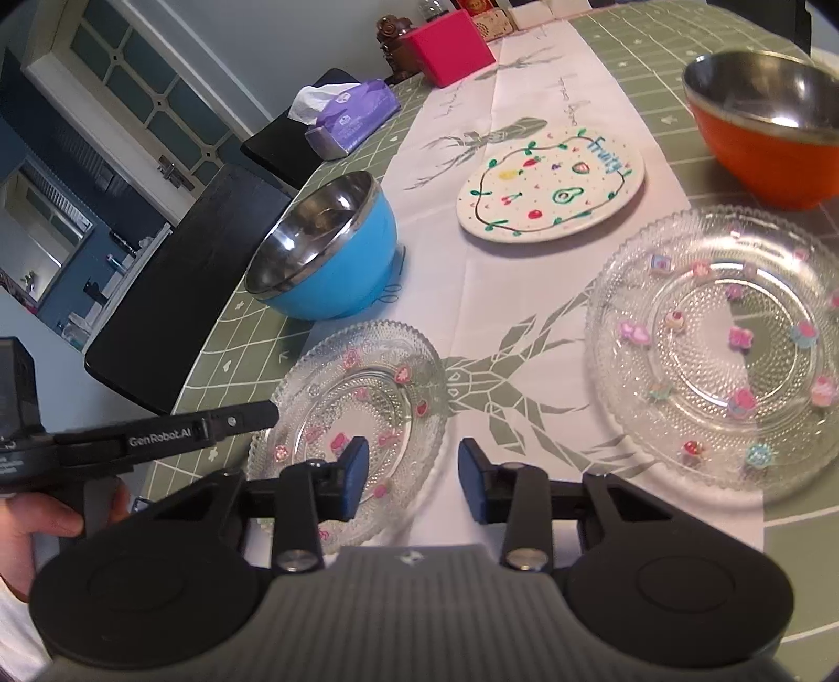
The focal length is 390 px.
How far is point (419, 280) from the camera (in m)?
0.281
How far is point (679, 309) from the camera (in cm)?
15.8
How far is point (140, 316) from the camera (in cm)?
42.3
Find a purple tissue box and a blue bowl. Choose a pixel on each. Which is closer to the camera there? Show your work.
Purple tissue box: pixel (356, 112), depth ≈ 56.6 cm
Blue bowl: pixel (321, 264), depth ≈ 23.4 cm
Compare the depths: 23.4 < 56.6
Closer: blue bowl
